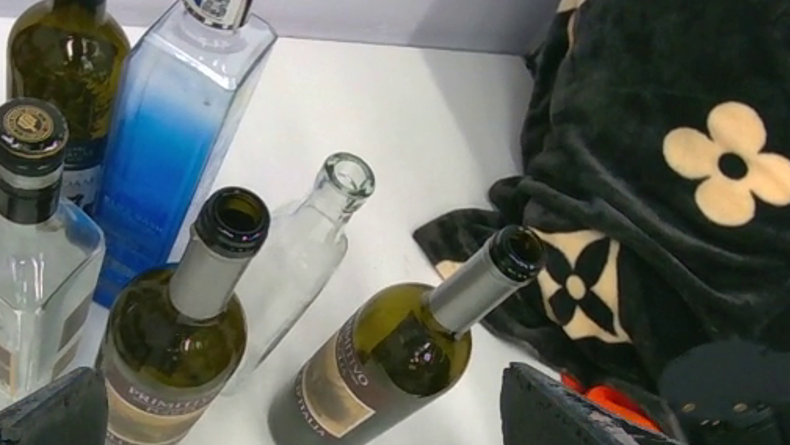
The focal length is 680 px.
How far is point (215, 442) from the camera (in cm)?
52.9
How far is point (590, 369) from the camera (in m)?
0.677
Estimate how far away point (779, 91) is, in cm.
55.7
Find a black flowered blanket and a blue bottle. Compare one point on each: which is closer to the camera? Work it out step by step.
Black flowered blanket: pixel (745, 63), depth ≈ 56.3 cm
Blue bottle: pixel (195, 63), depth ≈ 33.0 cm
Depths: 33.0 < 56.3
Answer: blue bottle
